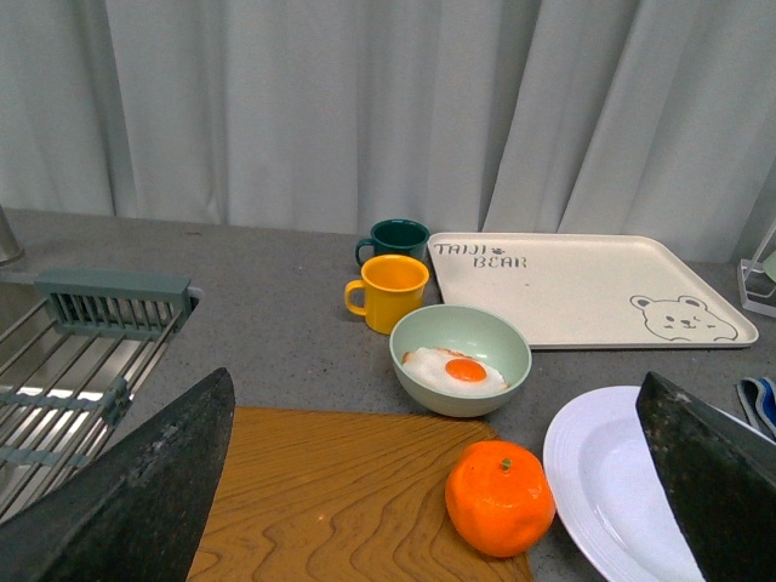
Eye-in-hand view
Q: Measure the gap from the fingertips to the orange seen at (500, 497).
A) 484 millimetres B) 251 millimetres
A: B)
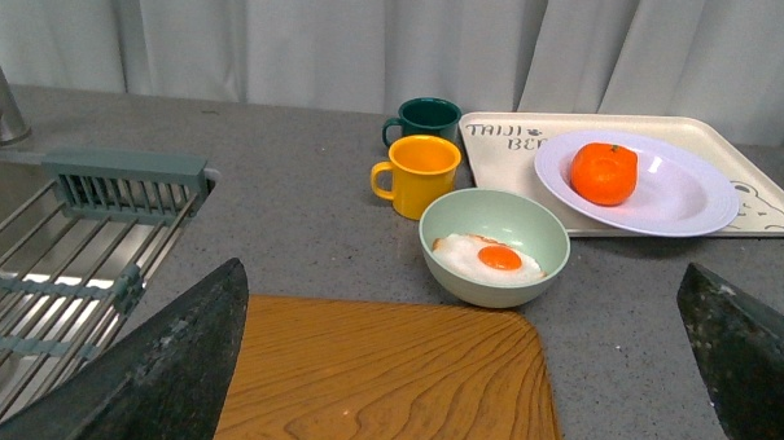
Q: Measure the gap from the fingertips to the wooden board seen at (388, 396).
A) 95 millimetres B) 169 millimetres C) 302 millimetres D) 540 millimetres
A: C)
